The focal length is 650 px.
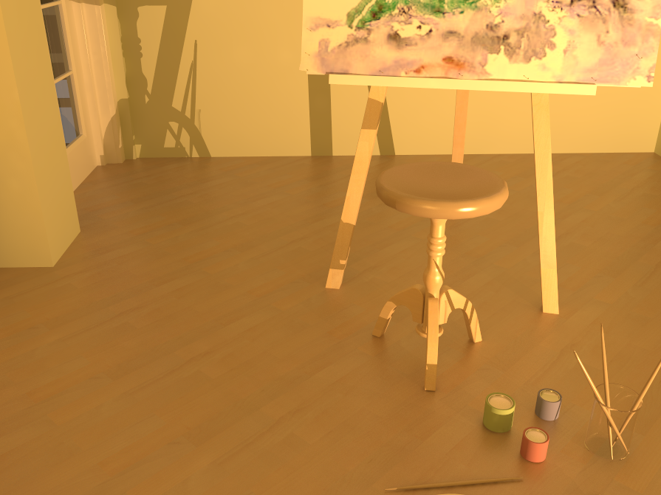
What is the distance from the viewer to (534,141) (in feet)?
6.80

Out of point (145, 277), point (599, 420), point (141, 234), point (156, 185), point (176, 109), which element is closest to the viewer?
point (599, 420)

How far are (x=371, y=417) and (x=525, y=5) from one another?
1.27 m

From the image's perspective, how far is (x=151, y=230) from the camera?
2.81 m

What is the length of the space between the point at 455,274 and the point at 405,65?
2.66 feet

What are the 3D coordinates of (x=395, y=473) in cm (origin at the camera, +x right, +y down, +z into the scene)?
(15, 53, 153)

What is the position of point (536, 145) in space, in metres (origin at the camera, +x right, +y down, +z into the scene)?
(0.65, -0.32, 2.08)

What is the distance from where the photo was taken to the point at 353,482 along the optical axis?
1.50 meters

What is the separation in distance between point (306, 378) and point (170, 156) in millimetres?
2267

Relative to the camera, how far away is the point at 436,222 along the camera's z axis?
178 cm

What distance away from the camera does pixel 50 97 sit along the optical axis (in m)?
2.49

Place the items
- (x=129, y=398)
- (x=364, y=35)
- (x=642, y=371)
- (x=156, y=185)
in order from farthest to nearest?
(x=156, y=185), (x=364, y=35), (x=642, y=371), (x=129, y=398)

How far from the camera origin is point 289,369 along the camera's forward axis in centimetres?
190

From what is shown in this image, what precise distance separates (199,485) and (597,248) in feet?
6.19

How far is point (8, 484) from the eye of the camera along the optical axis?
1484mm

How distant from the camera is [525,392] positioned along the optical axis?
5.93 feet

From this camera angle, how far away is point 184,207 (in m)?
3.05

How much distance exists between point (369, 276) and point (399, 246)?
0.29 meters

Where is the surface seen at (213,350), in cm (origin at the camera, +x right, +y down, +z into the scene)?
(-36, 31, 198)

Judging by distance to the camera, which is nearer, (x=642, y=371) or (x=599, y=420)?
(x=599, y=420)

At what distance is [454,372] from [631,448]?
0.49m

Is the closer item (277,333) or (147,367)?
(147,367)
